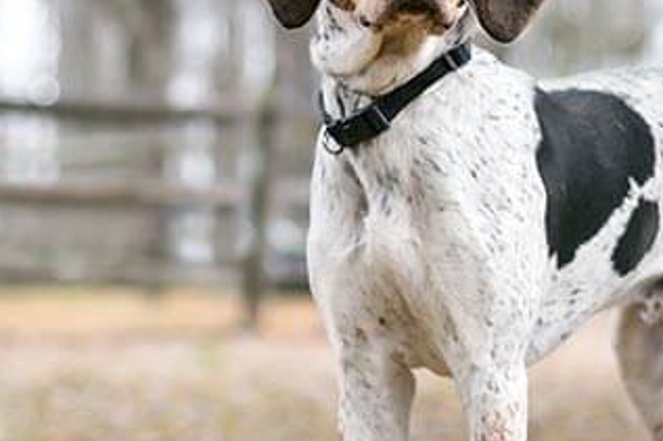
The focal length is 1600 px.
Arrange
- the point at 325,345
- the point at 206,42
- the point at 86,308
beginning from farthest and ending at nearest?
the point at 206,42 → the point at 86,308 → the point at 325,345

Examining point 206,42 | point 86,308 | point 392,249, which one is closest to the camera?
point 392,249

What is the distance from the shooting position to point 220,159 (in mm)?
15864

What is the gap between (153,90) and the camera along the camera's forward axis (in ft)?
67.8

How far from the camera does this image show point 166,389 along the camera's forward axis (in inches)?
379

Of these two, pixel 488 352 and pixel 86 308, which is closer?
pixel 488 352

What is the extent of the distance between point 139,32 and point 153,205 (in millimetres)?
7615

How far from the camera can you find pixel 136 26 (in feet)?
70.4

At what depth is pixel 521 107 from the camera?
12.3ft

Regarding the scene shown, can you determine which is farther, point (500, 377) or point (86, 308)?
point (86, 308)

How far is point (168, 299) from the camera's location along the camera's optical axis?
17.0 meters

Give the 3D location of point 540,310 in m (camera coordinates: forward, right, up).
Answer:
(3.75, 0.49, -0.21)

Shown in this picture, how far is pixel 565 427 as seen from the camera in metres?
8.19

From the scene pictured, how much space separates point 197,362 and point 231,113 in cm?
366

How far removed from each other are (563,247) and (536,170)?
217mm

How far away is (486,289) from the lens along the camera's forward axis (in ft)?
11.4

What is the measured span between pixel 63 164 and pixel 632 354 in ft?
49.6

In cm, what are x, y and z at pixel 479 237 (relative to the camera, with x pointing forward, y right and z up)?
(347, 32, -4)

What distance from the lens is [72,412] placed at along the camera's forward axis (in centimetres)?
868

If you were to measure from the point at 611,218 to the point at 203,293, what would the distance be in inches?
595

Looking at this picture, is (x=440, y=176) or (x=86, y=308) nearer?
(x=440, y=176)

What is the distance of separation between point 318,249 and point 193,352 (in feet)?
26.2

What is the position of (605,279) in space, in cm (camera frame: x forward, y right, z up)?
(398, 69, -15)
